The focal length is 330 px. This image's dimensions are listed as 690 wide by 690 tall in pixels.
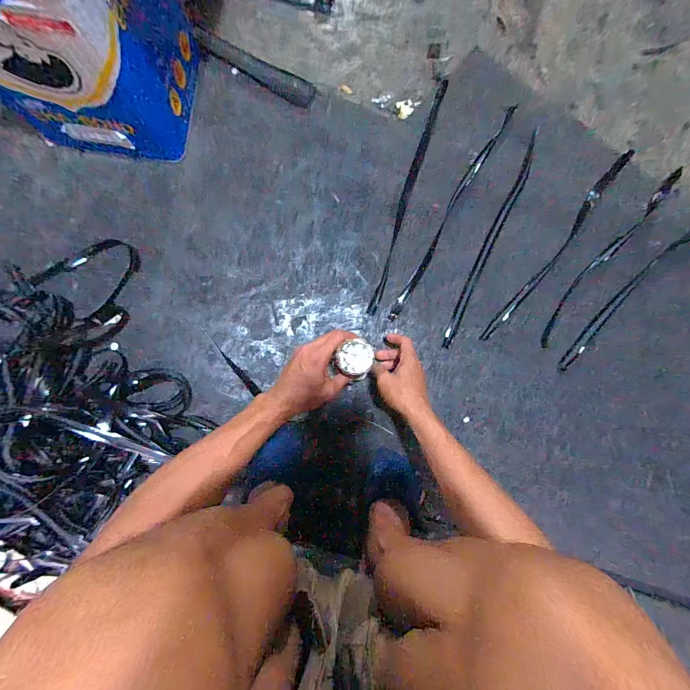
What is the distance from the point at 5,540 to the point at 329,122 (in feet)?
2.721

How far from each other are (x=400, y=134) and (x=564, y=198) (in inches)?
13.04

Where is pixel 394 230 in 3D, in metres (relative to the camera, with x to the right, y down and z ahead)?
(0.090, -0.209, 0.598)

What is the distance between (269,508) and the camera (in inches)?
15.77

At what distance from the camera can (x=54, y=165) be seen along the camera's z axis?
54.7 cm

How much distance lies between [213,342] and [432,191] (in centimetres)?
47.9

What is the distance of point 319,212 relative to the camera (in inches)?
23.41

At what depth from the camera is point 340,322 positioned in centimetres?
58.6

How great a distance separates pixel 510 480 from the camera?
584 mm

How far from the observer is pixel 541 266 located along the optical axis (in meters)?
0.618

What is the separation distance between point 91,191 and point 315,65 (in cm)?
46.1

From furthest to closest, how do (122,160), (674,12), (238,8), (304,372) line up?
(674,12) > (238,8) > (122,160) > (304,372)

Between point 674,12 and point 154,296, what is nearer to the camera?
point 154,296

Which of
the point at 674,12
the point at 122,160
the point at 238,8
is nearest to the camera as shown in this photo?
the point at 122,160

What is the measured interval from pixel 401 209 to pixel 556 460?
532mm

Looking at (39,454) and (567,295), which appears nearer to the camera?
(39,454)

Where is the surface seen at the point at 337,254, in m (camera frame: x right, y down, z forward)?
(-0.014, -0.164, 0.593)

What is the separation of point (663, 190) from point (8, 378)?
1174mm

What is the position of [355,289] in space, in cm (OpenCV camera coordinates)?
(1.9, -10.1, 59.3)

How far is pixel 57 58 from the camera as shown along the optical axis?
38.8 cm

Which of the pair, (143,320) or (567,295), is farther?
(567,295)

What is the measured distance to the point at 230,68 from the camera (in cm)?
58.6

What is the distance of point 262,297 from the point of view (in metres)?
0.568
